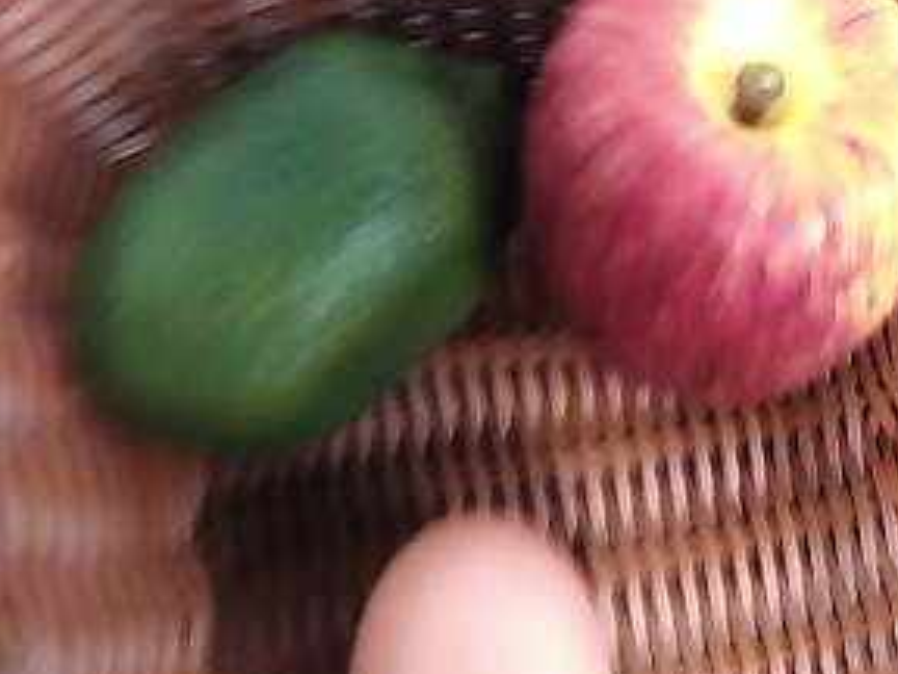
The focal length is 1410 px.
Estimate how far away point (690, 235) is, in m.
0.210
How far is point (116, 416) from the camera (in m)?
0.234
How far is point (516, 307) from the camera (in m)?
0.273
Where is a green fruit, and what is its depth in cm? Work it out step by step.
Location: (307, 238)
Edges: (114, 407), (498, 69)
Apparent size = sqrt((498 - 114)^2 + (407 - 69)^2) = 512 px
True size: about 8.6 cm
Depth = focal length * true size / apparent size = 1410 * 8.6 / 512 = 23.7 cm
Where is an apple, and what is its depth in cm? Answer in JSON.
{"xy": [737, 117], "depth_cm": 21.1}
